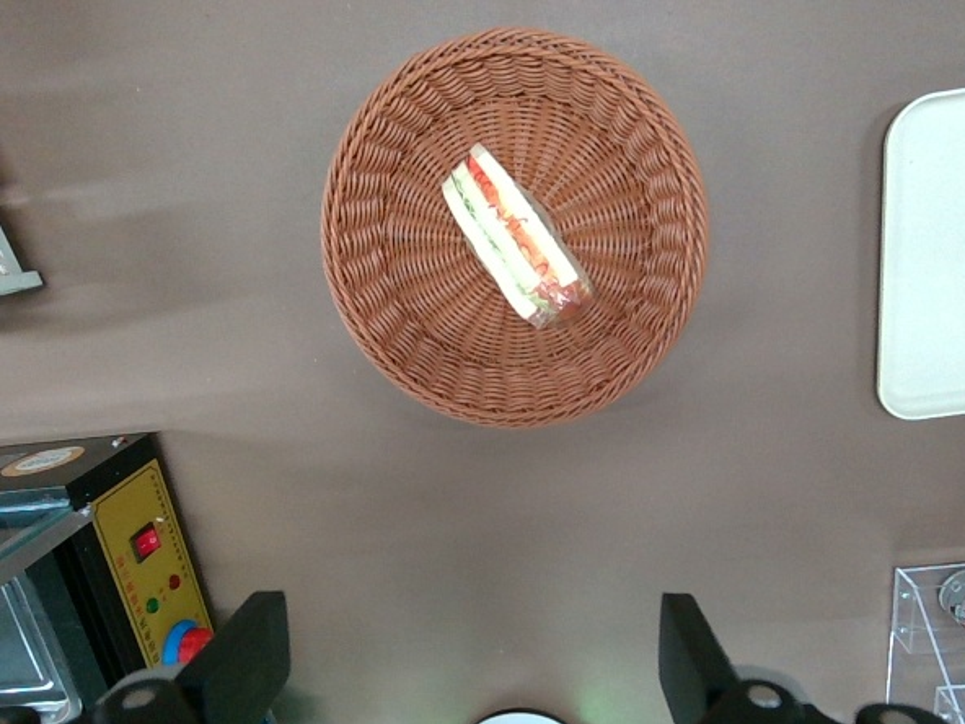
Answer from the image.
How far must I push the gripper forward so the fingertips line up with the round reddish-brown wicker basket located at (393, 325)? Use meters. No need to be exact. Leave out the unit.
0.38
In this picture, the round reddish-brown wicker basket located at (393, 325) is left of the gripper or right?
left
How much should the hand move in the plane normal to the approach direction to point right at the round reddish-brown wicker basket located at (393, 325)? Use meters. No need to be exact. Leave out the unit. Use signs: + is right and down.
[-0.10, -0.05]
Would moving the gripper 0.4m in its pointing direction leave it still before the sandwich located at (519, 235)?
no
